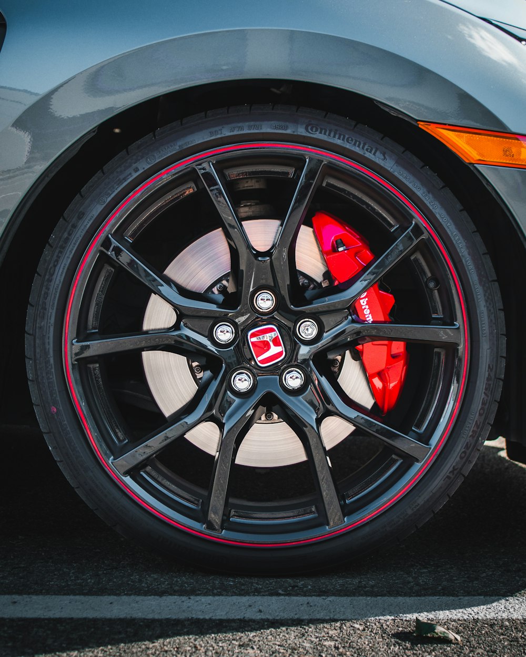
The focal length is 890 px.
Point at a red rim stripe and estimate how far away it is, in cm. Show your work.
Pixel: (139, 192)
Edges: (261, 142), (261, 546)
Span in pixels = 546 - 142 = 404 px
Physical span ≈ 54.4 cm
Depth = focal length * physical span / span in pixels = 890 * 54.4 / 404 = 119.8 cm
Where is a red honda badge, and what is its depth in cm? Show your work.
Pixel: (266, 345)
Edges: (260, 326), (273, 364)
Span in pixels = sqrt((273 - 260)^2 + (364 - 326)^2) = 40 px
Physical span ≈ 5.4 cm
Depth = focal length * physical span / span in pixels = 890 * 5.4 / 40 = 120.2 cm
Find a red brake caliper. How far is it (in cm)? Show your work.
Pixel: (367, 307)
Edges: (324, 212), (397, 399)
Span in pixels = sqrt((397 - 324)^2 + (399 - 212)^2) = 201 px
Physical span ≈ 30.0 cm
Depth = focal length * physical span / span in pixels = 890 * 30.0 / 201 = 132.8 cm
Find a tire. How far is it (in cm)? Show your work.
Pixel: (204, 314)
Edges: (27, 324), (504, 360)
Span in pixels = sqrt((504 - 27)^2 + (360 - 324)^2) = 478 px
Physical span ≈ 65.4 cm
Depth = focal length * physical span / span in pixels = 890 * 65.4 / 478 = 121.8 cm
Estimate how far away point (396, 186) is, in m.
1.211
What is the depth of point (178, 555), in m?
1.203
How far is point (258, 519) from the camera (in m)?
1.226
